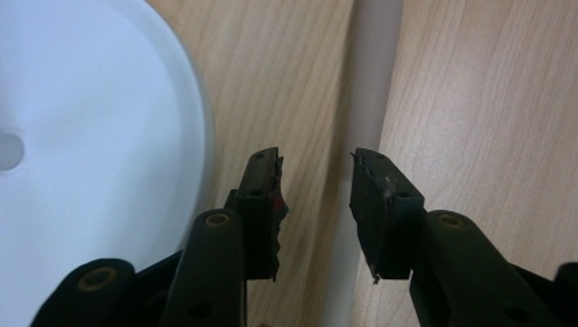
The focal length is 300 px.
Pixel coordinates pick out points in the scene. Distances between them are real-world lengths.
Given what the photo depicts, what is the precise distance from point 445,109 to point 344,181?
2.49 inches

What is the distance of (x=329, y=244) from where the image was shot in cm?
14.7

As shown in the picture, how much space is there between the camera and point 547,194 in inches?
5.61

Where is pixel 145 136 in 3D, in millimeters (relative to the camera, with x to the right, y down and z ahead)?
(-73, -14, 149)

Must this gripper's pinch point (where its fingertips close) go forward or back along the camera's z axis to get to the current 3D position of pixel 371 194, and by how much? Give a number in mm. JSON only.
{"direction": "back", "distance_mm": 28}

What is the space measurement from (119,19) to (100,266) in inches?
5.73

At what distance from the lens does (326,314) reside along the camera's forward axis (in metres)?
0.14

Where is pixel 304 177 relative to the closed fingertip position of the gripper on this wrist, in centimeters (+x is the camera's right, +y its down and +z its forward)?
(-0.2, 0.0, 3.8)

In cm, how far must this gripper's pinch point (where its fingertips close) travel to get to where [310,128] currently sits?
4.8

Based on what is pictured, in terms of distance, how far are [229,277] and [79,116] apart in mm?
145

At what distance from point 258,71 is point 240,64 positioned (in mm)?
11

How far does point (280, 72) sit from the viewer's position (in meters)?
0.16

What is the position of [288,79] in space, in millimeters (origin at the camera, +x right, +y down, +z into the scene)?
(0, -45, 157)

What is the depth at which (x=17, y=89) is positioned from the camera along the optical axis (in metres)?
0.16

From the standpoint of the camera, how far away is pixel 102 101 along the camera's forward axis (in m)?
0.15

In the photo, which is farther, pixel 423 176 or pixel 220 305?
pixel 423 176

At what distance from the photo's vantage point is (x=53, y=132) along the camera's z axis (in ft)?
0.50

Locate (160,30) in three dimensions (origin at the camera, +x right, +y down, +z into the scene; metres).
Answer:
(-0.067, -0.070, 0.153)

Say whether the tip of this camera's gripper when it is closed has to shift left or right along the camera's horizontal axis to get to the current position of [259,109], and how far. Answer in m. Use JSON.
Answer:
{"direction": "left", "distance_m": 0.025}

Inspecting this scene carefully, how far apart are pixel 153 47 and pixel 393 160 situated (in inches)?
5.37

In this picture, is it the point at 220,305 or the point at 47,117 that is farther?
the point at 47,117

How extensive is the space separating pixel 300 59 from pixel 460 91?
0.08 meters

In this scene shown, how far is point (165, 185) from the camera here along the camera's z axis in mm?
145

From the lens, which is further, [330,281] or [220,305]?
[330,281]

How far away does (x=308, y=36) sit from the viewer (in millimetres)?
159
